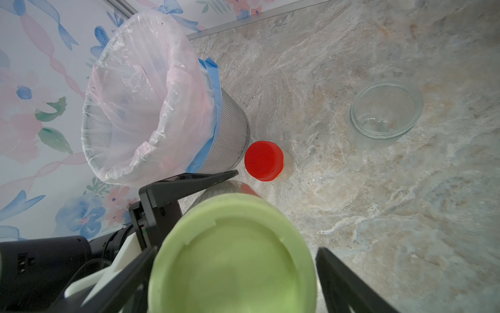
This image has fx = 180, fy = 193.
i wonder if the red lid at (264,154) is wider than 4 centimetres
yes

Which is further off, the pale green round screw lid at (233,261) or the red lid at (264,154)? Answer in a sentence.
Between the pale green round screw lid at (233,261) and the red lid at (264,154), the greater distance from the camera belongs to the red lid.

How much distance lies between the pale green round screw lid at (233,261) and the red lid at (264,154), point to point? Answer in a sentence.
A string stretched from the pale green round screw lid at (233,261) to the red lid at (264,154) would measure 24.6 centimetres.

